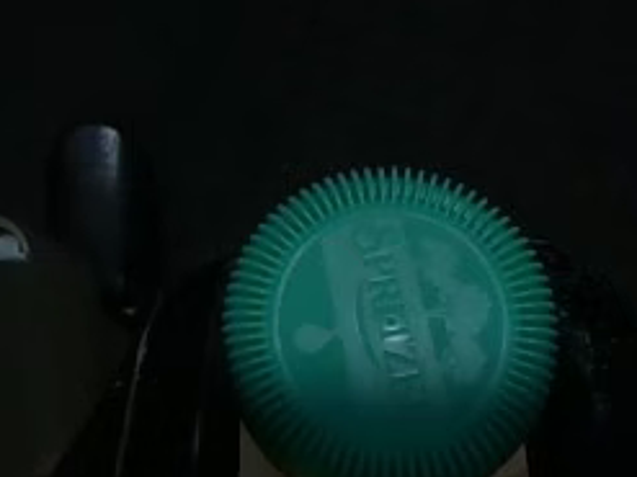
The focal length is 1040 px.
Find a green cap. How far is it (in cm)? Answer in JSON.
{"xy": [388, 302], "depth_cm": 8.1}
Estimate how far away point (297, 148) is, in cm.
61.4
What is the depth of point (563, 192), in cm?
62.7
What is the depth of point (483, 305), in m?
0.081
